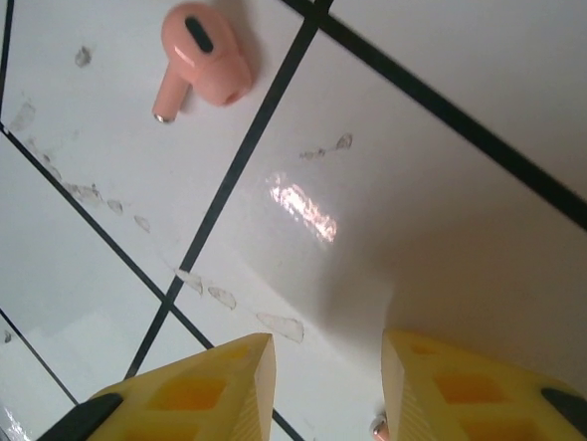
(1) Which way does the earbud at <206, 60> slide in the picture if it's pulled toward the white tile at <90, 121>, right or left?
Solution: left
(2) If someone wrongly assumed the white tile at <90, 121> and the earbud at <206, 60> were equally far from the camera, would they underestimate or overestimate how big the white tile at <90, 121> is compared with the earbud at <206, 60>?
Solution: underestimate
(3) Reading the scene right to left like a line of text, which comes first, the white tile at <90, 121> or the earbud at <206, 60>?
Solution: the earbud
